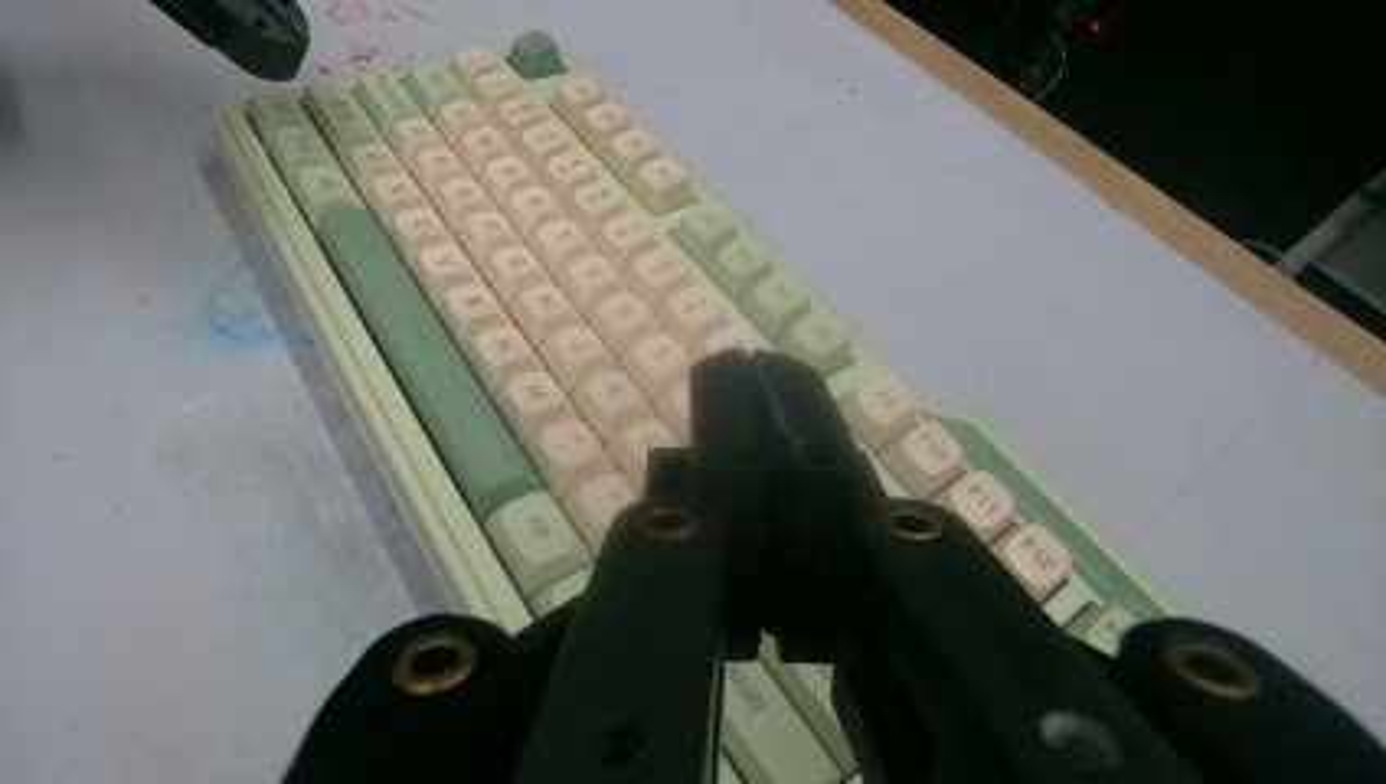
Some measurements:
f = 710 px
### If this photo were rotated 180 degrees, would the space bar end up right of centre?
yes

### Is the space bar more or less of a hazard to an arm working on the right side of the view than to one on the left?
less

